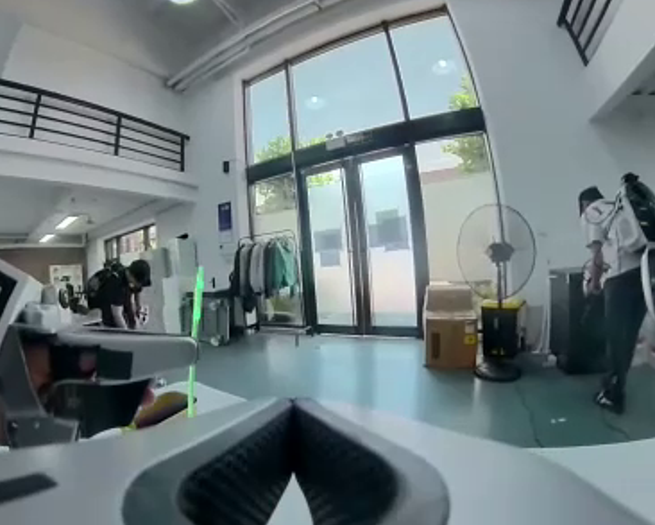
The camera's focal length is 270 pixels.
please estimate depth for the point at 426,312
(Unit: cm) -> 282.7 centimeters.
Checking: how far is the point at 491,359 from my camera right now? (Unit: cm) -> 252.4 centimeters.
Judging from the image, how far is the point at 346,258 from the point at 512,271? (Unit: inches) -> 81.4 inches.
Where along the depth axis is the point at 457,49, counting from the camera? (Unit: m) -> 3.082 meters.
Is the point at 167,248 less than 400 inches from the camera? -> Yes.
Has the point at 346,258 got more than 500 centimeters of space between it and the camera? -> No.
